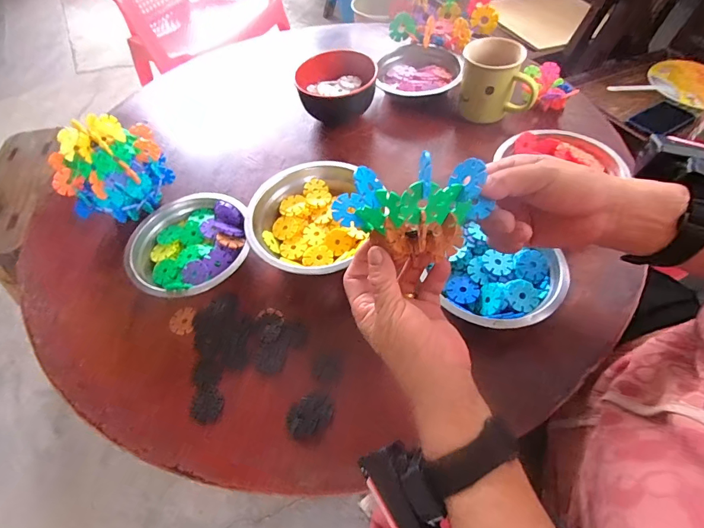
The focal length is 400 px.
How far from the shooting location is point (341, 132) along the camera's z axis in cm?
59.3

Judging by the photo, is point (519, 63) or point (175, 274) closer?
point (175, 274)

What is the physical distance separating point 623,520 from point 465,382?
108mm

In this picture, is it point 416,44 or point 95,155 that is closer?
point 95,155

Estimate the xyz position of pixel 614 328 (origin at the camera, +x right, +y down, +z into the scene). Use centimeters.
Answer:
(26.6, 6.6, 41.1)

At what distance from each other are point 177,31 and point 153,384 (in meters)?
1.17

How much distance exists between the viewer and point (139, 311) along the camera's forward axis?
1.410ft

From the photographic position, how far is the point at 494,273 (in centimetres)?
41.1

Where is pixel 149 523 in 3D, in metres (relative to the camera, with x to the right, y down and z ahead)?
(-0.409, 0.522, 0.787)

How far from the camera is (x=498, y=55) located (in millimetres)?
559

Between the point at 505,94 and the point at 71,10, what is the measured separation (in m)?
2.17

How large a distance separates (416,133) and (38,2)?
7.630 feet

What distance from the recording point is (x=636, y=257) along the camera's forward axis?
334 mm

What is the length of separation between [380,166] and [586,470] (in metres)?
0.41

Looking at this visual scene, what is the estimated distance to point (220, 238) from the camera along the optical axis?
44.4cm

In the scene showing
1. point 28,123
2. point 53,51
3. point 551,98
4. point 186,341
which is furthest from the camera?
point 53,51

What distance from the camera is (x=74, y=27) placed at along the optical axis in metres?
1.77

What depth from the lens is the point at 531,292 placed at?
39.9cm

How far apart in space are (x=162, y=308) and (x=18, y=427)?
0.77 metres

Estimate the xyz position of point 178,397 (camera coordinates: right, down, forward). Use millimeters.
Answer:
(-171, 132, 386)

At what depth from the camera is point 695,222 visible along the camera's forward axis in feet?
0.99

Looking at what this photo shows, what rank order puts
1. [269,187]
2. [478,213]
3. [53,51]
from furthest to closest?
[53,51]
[269,187]
[478,213]

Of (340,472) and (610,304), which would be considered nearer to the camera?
(340,472)
